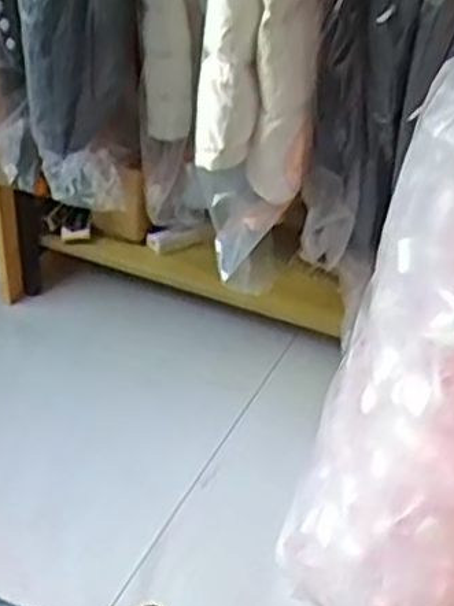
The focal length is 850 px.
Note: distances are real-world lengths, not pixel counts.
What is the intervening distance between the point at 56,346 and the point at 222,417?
0.375 metres

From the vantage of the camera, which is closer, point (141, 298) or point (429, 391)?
point (429, 391)

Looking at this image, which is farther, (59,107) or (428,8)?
(59,107)

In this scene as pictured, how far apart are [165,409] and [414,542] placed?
0.963 meters

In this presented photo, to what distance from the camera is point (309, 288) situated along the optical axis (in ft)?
5.201

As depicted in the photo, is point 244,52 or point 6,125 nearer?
point 244,52

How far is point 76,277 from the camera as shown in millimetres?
1726

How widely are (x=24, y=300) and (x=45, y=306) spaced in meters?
0.054

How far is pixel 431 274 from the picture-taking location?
2.694ft

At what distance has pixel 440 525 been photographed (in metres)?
0.854

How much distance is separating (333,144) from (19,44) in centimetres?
48.0

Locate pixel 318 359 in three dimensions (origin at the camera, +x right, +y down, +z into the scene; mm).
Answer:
(179, 112, 1660)

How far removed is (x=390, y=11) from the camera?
1.097m

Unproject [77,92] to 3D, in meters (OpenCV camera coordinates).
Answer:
(-0.218, -0.302, 1.306)

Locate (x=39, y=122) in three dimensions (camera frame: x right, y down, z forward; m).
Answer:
(-0.277, -0.261, 1.312)

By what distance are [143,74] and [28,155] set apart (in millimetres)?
252

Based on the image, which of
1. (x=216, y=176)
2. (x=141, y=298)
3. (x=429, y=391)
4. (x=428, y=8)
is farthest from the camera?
(x=141, y=298)

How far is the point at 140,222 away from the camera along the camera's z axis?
1629 mm

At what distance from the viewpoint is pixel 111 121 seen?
1.381 metres

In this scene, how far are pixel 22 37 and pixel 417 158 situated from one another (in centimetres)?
67.9

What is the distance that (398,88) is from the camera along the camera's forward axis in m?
1.161

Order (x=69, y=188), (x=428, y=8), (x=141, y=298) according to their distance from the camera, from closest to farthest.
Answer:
(x=428, y=8)
(x=69, y=188)
(x=141, y=298)

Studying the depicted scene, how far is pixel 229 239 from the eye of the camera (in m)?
1.279
